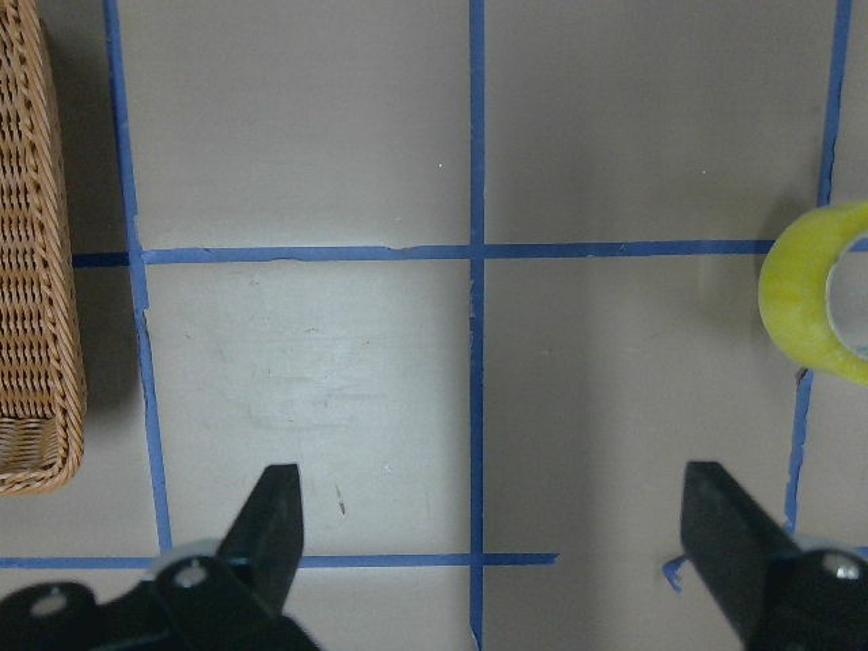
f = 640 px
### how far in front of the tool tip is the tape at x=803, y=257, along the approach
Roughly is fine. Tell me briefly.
25 centimeters or so.

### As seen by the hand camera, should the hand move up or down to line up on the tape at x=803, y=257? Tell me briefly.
Up, in its own frame.

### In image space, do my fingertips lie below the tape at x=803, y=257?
Yes.

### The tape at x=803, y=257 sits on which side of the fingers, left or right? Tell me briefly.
Easy: right.

